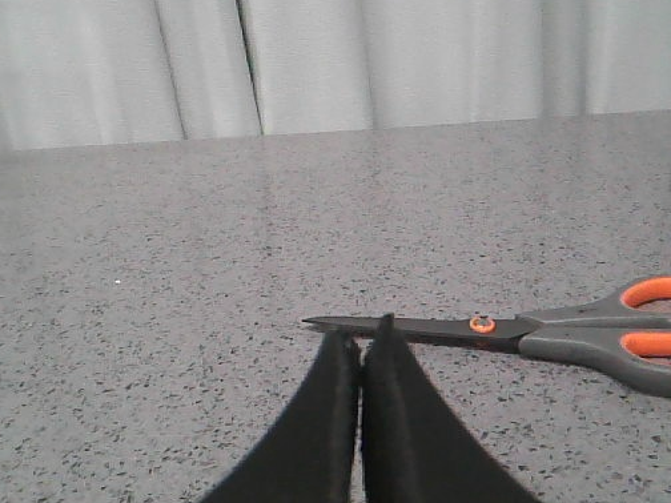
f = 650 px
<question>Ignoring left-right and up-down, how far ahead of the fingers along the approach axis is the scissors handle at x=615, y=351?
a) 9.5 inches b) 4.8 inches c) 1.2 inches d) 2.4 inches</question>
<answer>b</answer>
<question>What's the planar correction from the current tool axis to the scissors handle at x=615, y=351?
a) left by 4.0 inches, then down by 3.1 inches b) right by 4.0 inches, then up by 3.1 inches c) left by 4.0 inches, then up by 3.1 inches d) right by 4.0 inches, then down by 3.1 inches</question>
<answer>d</answer>
